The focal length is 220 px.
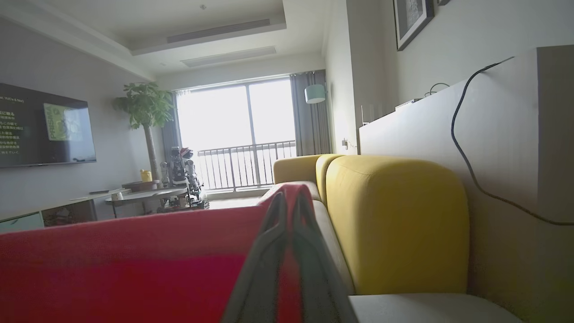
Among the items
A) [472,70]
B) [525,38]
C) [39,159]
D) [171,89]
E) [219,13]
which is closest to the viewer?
[525,38]

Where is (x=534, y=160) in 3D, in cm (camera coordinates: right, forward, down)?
(49.0, 41.8, -3.7)

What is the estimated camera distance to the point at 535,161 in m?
0.418

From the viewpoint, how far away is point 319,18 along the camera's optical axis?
2848 mm

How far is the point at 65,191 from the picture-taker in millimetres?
2315

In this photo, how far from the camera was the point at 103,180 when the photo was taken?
279.8cm

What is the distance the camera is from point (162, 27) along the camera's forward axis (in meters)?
2.927

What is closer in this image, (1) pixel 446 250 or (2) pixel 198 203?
(1) pixel 446 250

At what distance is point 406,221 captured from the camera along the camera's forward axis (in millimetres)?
610

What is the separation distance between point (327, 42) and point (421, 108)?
2732 mm

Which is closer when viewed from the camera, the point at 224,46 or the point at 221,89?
the point at 224,46

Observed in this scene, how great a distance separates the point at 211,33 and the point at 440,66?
10.041 ft

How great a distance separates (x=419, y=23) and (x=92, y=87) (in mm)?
3608

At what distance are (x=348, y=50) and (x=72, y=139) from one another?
304.2 cm

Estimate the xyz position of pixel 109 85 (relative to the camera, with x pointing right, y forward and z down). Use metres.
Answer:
(-2.504, 3.018, -1.310)

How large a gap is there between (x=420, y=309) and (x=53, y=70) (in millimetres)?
3678

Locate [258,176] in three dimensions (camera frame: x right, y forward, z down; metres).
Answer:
(-0.582, 4.298, -0.053)

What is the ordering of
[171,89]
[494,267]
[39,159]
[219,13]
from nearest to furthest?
[494,267]
[39,159]
[219,13]
[171,89]

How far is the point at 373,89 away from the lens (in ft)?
6.139

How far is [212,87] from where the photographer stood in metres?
4.089

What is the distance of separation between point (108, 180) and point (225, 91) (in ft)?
7.965

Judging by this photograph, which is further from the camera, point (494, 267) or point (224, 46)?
point (224, 46)

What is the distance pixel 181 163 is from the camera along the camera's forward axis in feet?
9.932
